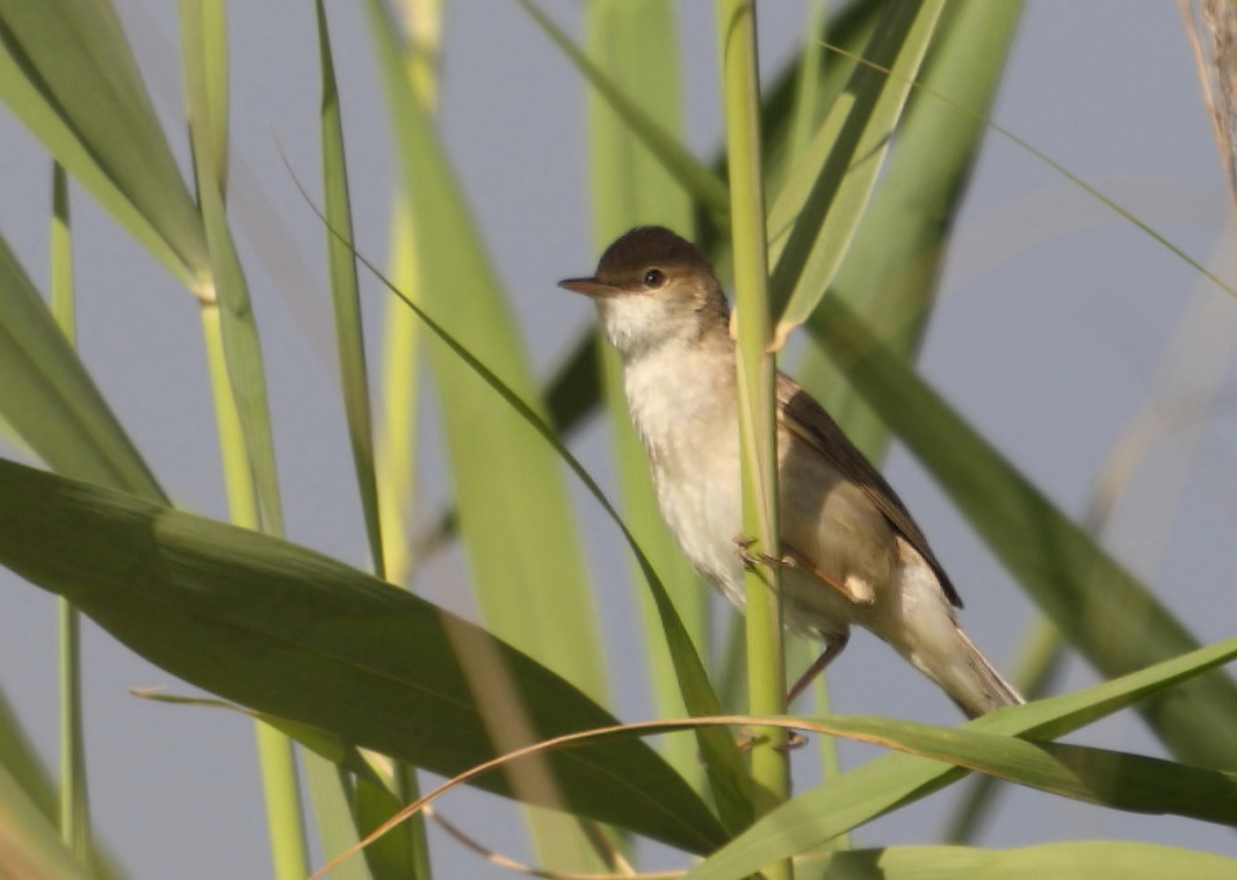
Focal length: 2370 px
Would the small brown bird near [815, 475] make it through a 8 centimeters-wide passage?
yes
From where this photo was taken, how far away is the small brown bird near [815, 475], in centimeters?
47.5
